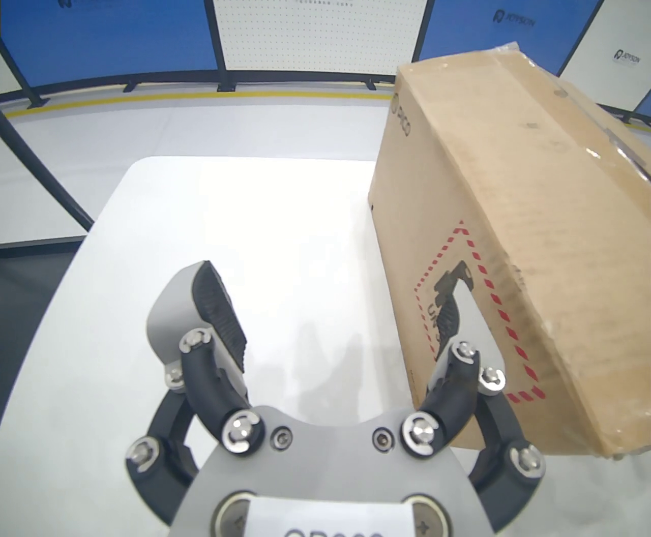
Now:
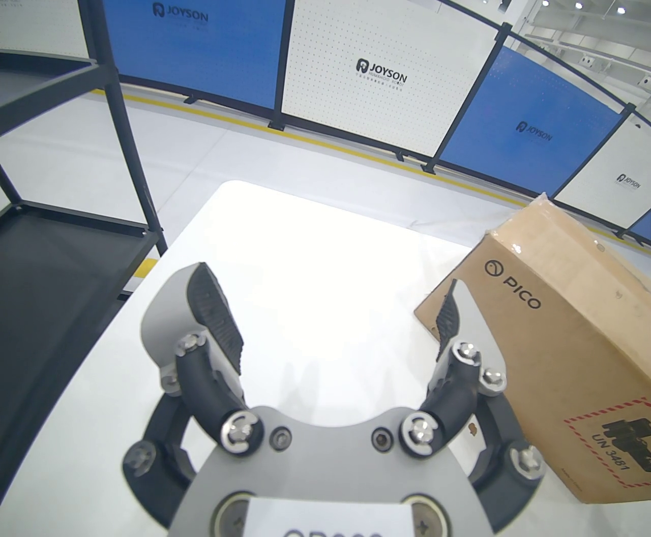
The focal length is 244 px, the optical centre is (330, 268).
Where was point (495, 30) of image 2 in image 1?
out of view
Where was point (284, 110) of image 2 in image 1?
[228, 66]
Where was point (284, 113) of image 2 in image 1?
[230, 70]
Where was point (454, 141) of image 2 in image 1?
[427, 50]
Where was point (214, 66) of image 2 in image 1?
[138, 40]
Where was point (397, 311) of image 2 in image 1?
[357, 264]
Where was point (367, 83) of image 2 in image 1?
[312, 7]
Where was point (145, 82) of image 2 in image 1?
[76, 83]
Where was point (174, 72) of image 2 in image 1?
[101, 61]
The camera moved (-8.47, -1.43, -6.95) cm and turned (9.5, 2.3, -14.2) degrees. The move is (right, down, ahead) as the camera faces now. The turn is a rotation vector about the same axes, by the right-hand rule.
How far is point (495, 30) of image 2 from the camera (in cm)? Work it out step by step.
Same point in image 1: out of view, so can't triangulate
Depth by eye ≈ 155.4 cm
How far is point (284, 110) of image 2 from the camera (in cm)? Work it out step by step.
Same point in image 1: (228, 66)
Lens distortion: too large to triangulate
Depth by eye ≈ 202.0 cm
